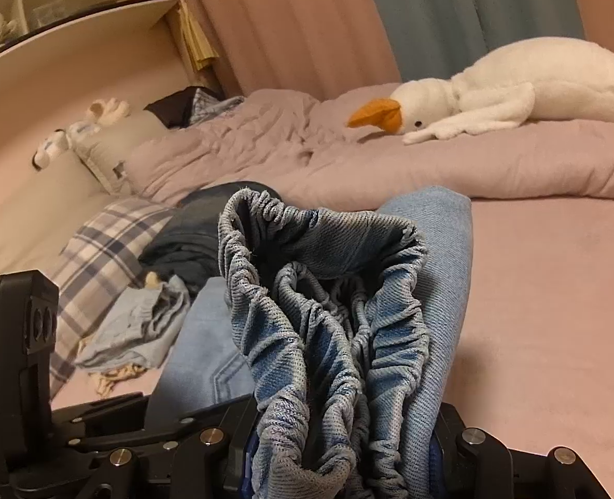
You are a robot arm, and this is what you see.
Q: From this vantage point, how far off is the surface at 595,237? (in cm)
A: ~25.5 cm
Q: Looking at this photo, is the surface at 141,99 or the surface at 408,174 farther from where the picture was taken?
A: the surface at 141,99
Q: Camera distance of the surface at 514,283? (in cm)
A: ~26.6 cm
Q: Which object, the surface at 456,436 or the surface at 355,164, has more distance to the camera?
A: the surface at 355,164
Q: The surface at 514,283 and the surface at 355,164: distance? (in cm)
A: ~34.3 cm
